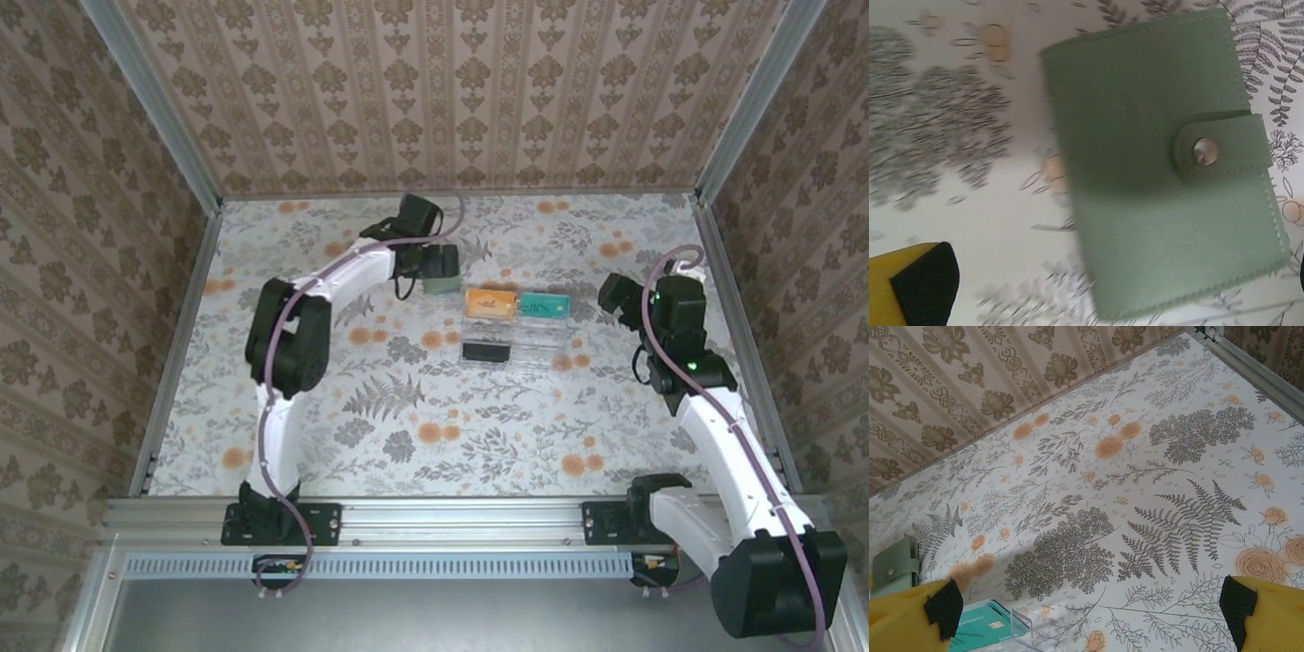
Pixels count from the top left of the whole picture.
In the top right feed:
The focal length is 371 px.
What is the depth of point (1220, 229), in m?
0.142
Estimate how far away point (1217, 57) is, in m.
0.144
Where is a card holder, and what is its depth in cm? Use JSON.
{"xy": [1161, 166], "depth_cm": 13.7}
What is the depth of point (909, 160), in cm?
14.3
